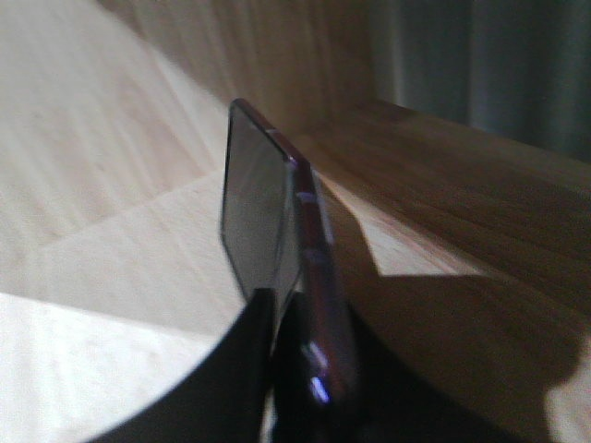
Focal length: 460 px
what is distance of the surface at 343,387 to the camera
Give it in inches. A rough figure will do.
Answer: Somewhere near 3 in.
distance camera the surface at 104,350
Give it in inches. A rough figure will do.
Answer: It's 8 in away.
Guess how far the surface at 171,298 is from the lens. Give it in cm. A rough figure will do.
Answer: Around 22 cm.
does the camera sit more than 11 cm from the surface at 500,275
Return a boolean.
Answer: true
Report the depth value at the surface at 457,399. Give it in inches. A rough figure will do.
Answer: That's 6 in.
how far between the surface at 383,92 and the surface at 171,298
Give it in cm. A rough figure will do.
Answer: 25 cm
